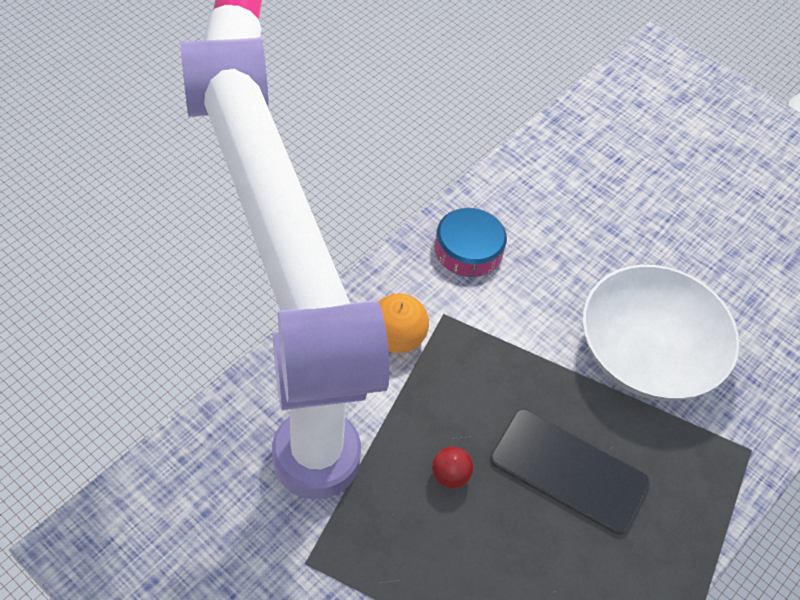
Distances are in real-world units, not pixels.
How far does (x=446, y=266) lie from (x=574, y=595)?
411 mm

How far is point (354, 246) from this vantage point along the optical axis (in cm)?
206.2

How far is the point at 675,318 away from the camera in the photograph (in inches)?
47.96

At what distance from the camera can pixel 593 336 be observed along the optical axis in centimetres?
118.2

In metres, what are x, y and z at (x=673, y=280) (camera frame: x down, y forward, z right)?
(-0.023, 1.209, 0.319)

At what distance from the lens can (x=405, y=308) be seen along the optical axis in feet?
3.73

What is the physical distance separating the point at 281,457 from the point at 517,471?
9.81 inches

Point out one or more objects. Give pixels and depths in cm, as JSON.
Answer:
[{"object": "can", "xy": [470, 242], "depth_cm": 122.9}, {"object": "bowl", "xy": [660, 332], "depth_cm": 121.6}]

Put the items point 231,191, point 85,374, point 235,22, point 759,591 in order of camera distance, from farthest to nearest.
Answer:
point 231,191
point 85,374
point 759,591
point 235,22

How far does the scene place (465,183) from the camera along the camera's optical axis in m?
1.33

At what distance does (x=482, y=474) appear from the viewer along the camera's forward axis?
1.10m

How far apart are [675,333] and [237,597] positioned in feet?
1.90

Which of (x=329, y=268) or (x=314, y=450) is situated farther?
(x=314, y=450)

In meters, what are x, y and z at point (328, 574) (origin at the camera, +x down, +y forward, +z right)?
(0.272, 1.026, -0.071)

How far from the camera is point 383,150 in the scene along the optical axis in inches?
87.03

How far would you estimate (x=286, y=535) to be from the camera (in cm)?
104.7

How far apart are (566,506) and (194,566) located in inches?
15.15

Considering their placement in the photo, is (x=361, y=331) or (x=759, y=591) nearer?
(x=361, y=331)
